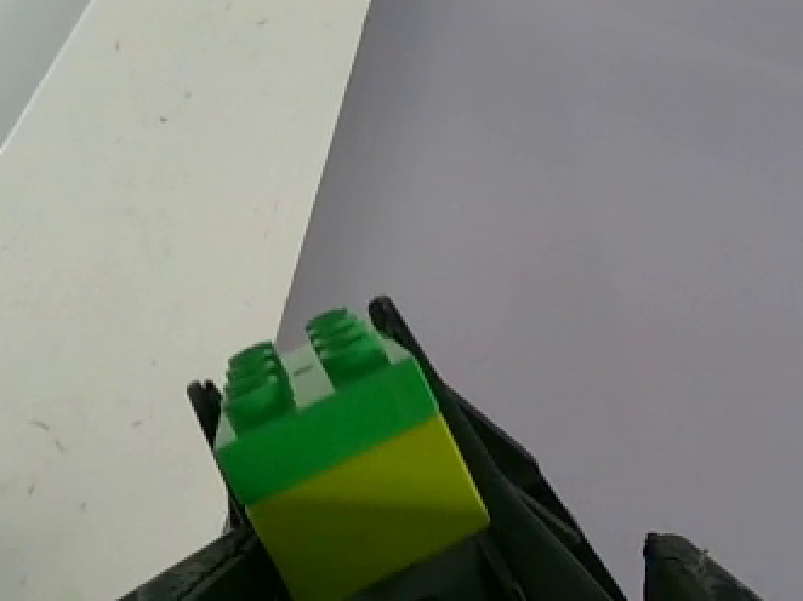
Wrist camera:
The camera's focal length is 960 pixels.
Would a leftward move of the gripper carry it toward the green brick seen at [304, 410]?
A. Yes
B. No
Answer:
A. Yes
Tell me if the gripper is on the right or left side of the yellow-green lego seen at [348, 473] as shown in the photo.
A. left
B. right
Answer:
B. right
